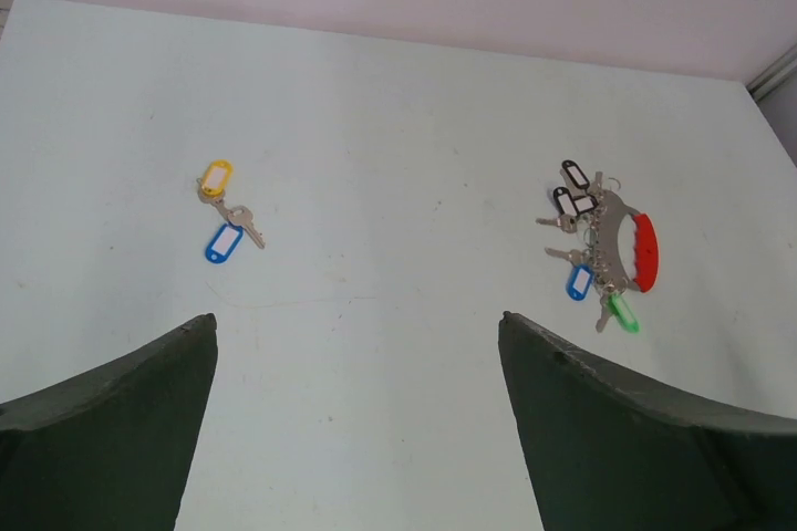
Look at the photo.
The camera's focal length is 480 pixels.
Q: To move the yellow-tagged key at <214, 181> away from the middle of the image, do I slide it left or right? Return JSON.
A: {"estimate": "left"}
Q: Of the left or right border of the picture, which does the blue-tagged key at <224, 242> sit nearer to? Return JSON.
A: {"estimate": "left"}
